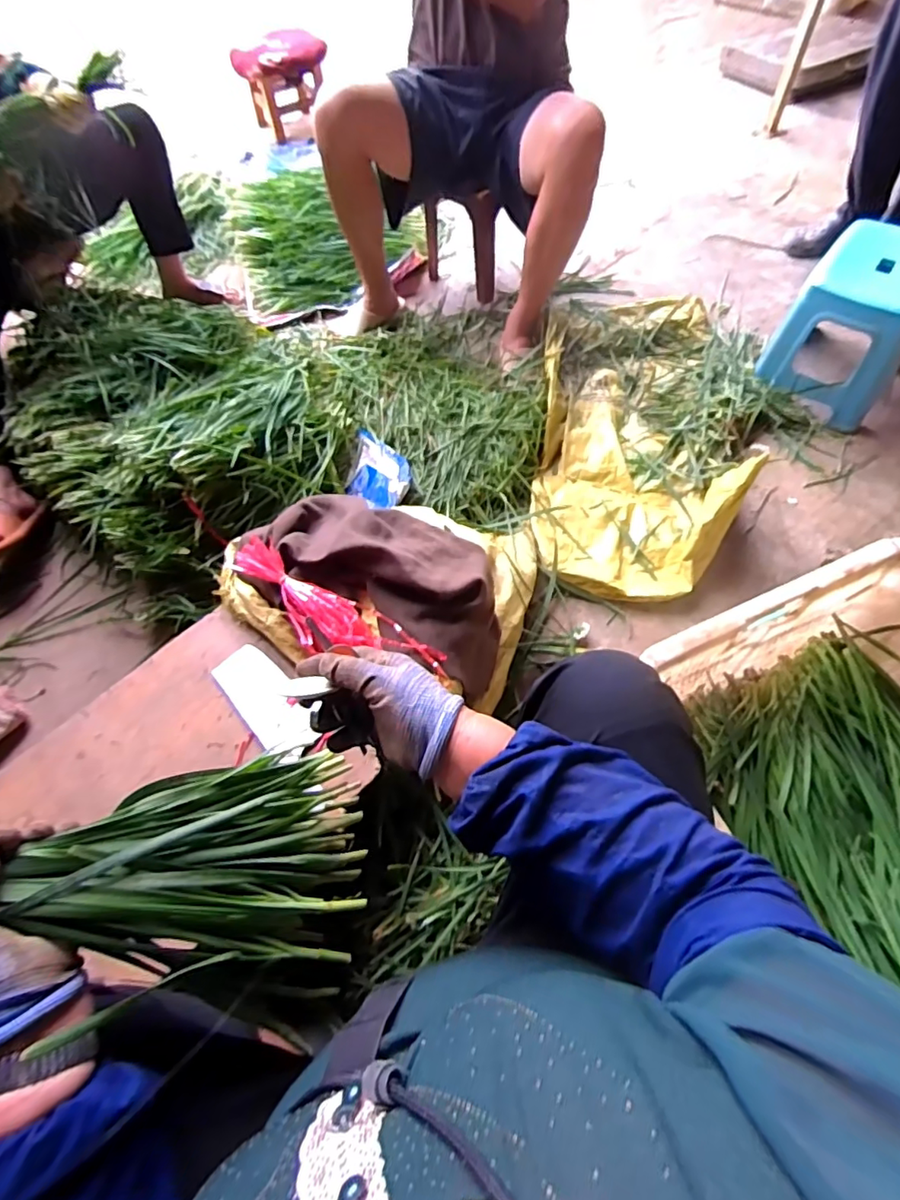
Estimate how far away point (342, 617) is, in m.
0.715
